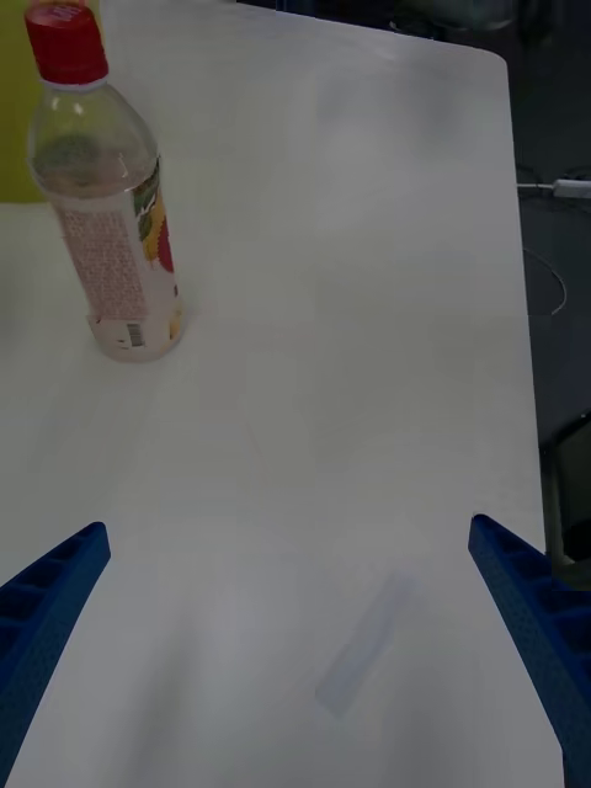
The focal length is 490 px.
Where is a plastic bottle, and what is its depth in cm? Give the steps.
Pixel: (110, 196)
Edges: (47, 199), (159, 156)
Size in the image = √((159 − 47)² + (199 − 156)²) = 120 px
Physical size ≈ 6.4 cm
Depth = focal length × physical size ÷ size in the image = 490 × 6.4 ÷ 120 = 26.1 cm
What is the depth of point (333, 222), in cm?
47.0
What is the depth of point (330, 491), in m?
0.321
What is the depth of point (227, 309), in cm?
39.9
